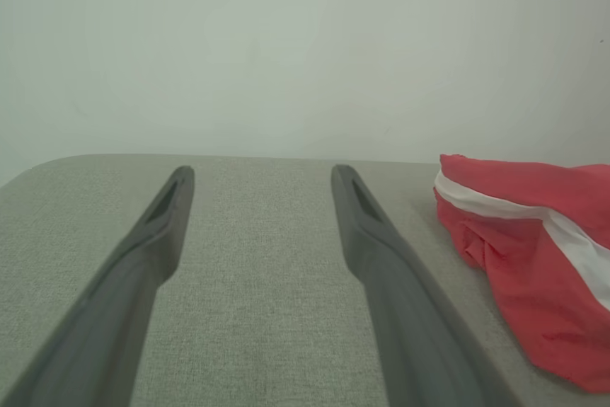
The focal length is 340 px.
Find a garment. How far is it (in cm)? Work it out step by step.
Pixel: (570, 258)
Endpoints: (556, 375), (570, 167)
Size in pixels = sqrt((570 - 556)^2 + (375 - 167)^2) = 208 px
True size ≈ 14.1 cm
Distance from the camera = focal length * true size / size in pixels = 340 * 14.1 / 208 = 23.0 cm
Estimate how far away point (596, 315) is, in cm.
20.8
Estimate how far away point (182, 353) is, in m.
0.226
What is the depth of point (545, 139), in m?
0.686
